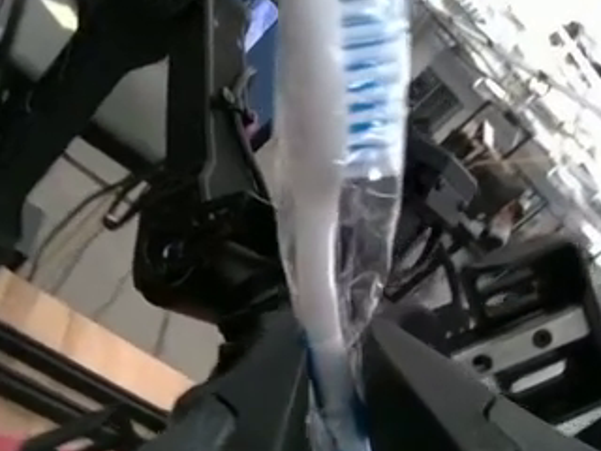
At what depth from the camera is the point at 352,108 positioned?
104 mm

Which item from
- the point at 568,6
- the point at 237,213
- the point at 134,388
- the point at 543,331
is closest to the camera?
the point at 543,331

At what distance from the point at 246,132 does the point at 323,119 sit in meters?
0.27

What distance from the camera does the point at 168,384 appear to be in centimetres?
79.6

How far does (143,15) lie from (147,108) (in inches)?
24.52

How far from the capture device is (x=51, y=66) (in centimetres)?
47.5

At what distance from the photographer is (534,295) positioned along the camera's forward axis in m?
0.20

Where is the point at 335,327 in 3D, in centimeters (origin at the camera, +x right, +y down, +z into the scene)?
(0.6, 1.8, 10.4)

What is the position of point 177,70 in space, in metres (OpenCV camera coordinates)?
(-0.079, -0.099, 0.390)

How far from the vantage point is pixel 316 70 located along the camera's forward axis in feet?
0.34

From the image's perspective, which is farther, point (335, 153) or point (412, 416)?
point (335, 153)

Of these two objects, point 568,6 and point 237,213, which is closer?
point 237,213

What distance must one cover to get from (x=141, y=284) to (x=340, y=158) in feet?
0.75

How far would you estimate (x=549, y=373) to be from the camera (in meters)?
0.20

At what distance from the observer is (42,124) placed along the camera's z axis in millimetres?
485

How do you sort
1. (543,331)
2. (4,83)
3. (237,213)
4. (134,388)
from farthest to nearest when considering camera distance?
(4,83), (134,388), (237,213), (543,331)

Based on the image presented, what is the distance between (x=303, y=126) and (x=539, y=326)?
0.412 feet

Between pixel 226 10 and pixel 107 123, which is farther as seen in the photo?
pixel 107 123

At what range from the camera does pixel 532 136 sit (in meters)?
5.17

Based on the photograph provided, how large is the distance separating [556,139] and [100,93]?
203.13 inches

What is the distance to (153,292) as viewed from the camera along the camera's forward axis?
1.004ft

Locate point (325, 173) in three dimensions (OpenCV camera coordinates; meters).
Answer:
(0.004, -0.009, 0.104)
